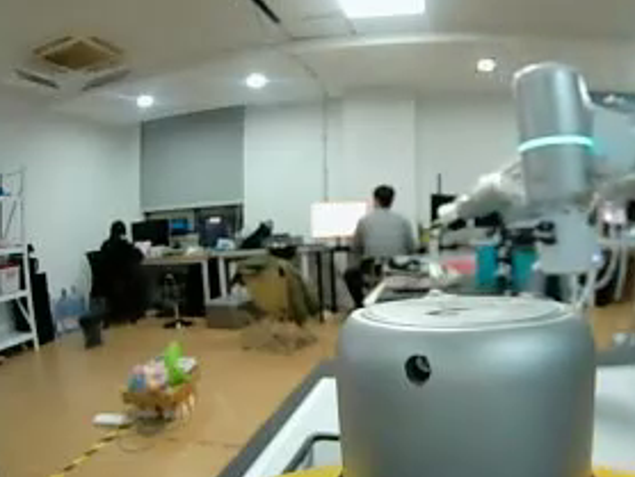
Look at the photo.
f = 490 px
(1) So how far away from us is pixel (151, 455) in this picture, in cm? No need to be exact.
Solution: 214
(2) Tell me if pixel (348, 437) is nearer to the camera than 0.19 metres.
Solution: Yes.
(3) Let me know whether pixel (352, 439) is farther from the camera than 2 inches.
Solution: Yes.
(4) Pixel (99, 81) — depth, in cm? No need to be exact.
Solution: 450
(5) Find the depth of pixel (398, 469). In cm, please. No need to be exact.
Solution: 7
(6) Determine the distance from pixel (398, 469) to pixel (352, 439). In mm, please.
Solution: 11
